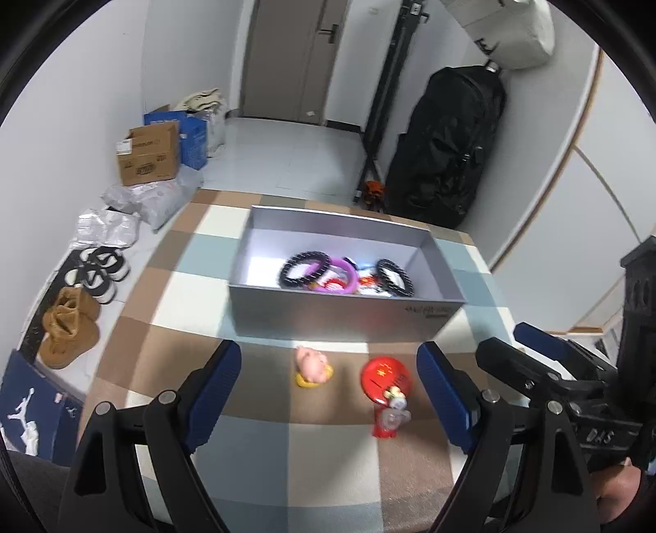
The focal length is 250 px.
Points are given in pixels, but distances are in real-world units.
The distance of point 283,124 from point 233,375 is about 237.8 centimeters.
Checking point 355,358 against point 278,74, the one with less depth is point 355,358.
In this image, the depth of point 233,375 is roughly 9.8 centimeters.
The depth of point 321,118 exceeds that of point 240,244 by 187.8 centimeters.
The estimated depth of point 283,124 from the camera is 195.5 centimeters.
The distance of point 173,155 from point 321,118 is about 172.6 centimeters.
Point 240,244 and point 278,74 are 241.6 centimeters apart.
